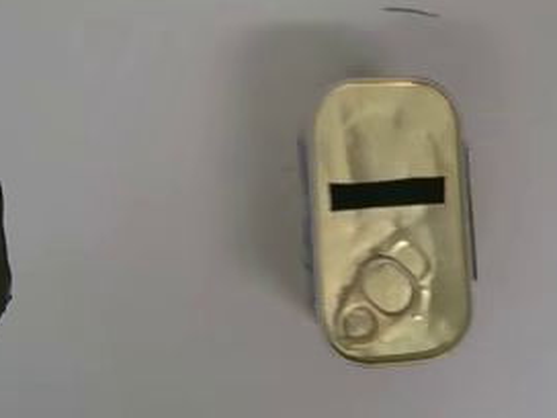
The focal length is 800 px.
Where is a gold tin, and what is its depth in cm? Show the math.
Pixel: (390, 160)
Opposite edges: (384, 81), (396, 361)
Apparent size = √((396 - 384)² + (361 - 81)²) = 280 px
True size ≈ 9.6 cm
Distance = focal length · true size / apparent size = 800 · 9.6 / 280 = 27.4 cm
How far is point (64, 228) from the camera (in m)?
0.306
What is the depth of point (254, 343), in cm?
31.6
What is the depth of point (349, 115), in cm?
27.7
